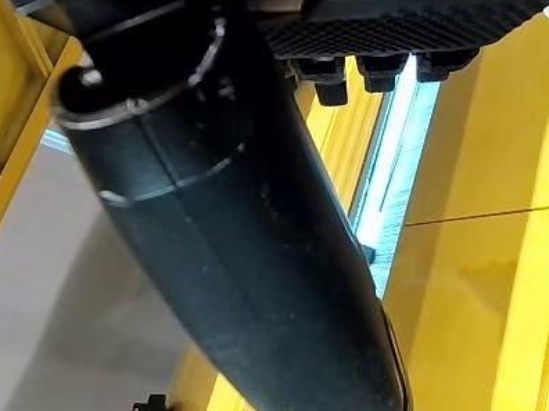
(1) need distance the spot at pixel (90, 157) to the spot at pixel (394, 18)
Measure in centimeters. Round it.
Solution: 5 cm
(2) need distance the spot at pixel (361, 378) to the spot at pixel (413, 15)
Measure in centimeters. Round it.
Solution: 7 cm
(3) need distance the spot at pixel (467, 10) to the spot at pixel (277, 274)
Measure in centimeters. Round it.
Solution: 5 cm
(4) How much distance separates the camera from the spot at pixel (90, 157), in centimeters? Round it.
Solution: 6 cm
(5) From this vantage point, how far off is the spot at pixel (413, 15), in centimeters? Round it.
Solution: 6 cm
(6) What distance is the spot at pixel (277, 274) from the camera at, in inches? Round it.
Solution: 3 in
